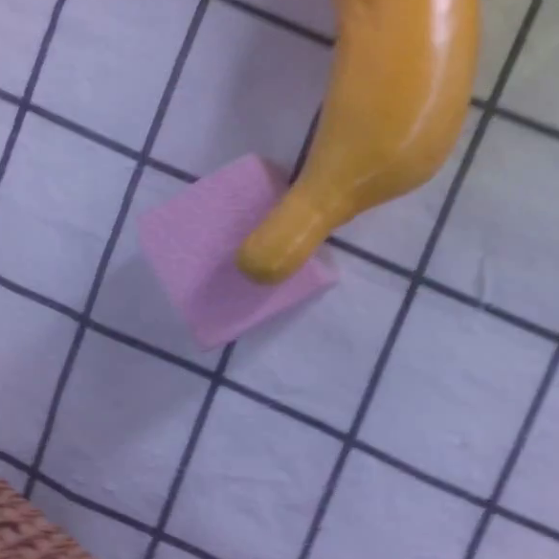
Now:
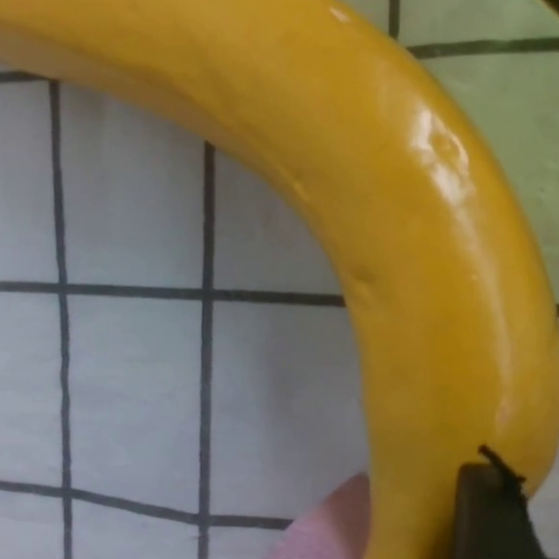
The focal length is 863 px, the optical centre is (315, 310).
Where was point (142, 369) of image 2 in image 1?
[131, 28]
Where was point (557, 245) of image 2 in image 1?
[485, 51]
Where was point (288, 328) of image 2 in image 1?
[266, 39]
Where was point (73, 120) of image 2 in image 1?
out of view
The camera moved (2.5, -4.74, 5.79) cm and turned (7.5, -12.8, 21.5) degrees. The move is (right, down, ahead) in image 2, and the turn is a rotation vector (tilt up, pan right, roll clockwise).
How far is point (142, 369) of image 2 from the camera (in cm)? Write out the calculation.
Match in image 1: (131, 28)
Lens distortion: small
Without the rotation = (131, 28) rotated by (-7.5, 12.8, -21.5) degrees = (261, 200)
Disparity in y = 200 - 369 = -169 px
Pixels from centre = 200 - 310 = -110 px
Depth = (focal length × move down - pixels from centre × move ahead) / disparity = (863 × (-4.74) - (-110) × 5.79) / (-169) = (-4090.62 - (-636.9)) / (-169) = -3453.72 / (-169) = 20.4 cm
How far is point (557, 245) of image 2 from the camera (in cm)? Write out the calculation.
Match in image 1: (485, 51)
Lens distortion: small
Without the rotation = (485, 51) rotated by (-7.5, 12.8, -21.5) degrees = (592, 76)
Disparity in y = 76 - 245 = -169 px
Pixels from centre = 76 - 310 = -234 px
Depth = (focal length × move down - pixels from centre × move ahead) / disparity = (863 × (-4.74) - (-234) × 5.79) / (-169) = (-4090.62 - (-1354.86)) / (-169) = -2735.76 / (-169) = 16.2 cm
